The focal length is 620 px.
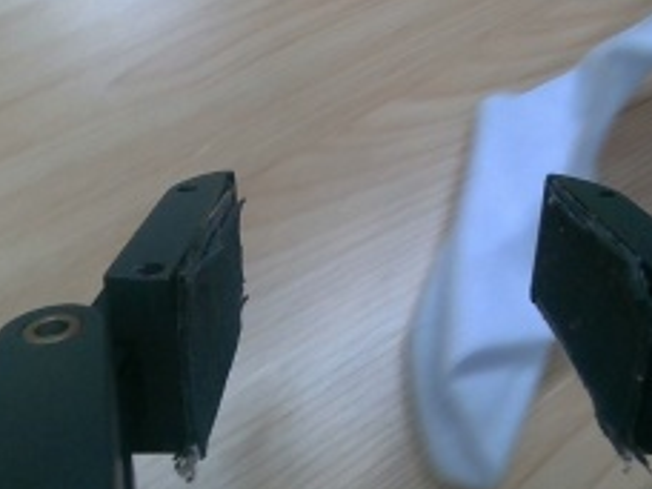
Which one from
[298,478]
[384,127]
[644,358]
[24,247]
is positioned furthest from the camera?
[384,127]

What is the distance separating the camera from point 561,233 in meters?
0.101

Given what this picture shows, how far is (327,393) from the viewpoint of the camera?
0.494 ft

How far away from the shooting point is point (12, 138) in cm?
18.0

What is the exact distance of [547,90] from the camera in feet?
0.636

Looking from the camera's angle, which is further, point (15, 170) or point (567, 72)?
point (567, 72)

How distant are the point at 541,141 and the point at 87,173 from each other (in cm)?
13.2

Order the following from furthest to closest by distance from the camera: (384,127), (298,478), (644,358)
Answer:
1. (384,127)
2. (298,478)
3. (644,358)

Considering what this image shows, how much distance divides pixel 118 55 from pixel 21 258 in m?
0.073

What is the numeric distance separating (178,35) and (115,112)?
36mm

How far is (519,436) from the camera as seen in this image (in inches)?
5.81

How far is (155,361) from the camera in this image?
3.11 inches

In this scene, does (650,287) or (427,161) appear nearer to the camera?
(650,287)

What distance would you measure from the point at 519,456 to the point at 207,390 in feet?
0.294

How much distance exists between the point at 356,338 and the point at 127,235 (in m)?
0.067

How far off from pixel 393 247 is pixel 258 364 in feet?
0.157

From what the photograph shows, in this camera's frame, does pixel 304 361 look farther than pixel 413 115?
No

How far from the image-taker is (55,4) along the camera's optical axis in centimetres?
20.5

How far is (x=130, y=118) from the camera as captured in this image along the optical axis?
0.608 feet

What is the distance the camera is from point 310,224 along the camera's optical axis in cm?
17.2

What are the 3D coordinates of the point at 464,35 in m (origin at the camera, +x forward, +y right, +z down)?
(0.207, 0.047, -0.071)

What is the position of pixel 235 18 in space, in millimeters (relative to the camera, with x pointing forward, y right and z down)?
(206, -30, -75)

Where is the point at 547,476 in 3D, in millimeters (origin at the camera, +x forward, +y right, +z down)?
(144, 52, 54)
